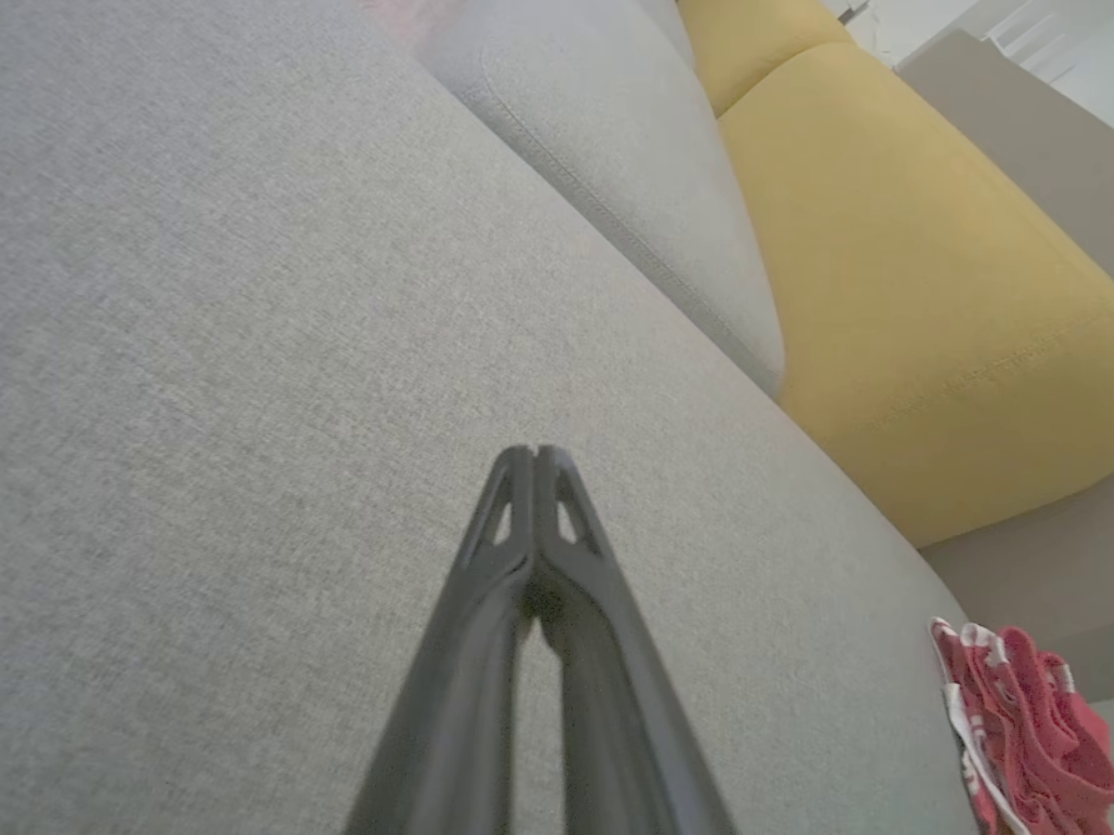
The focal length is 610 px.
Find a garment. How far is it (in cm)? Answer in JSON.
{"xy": [1023, 729], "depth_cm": 41.5}
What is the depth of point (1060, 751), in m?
0.397
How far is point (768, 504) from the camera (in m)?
0.388
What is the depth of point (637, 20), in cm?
114.4
